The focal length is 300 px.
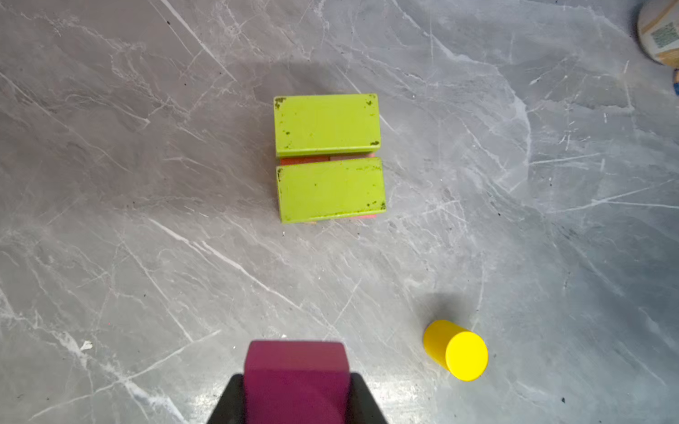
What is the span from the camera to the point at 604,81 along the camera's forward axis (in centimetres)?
29.4

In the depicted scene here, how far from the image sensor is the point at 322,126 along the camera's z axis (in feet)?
0.57

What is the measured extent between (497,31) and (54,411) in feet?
1.40

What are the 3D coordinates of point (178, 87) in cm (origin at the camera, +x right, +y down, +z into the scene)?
(-12.0, -8.6, 21.2)

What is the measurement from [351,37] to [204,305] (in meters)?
0.22

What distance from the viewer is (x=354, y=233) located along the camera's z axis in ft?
0.77

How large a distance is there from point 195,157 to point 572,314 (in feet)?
1.04

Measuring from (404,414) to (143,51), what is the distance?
12.50 inches

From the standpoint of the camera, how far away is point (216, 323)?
208mm

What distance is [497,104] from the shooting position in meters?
0.27

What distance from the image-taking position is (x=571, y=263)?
275mm

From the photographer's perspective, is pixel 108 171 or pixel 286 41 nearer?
pixel 108 171

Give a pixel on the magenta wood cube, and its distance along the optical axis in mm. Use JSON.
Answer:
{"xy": [296, 411], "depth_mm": 83}

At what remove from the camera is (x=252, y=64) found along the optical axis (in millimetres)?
226

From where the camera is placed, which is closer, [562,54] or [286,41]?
[286,41]

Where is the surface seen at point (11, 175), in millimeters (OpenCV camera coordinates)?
(-228, -24, 182)

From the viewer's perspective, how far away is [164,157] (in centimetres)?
20.7

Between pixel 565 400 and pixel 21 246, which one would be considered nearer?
pixel 21 246
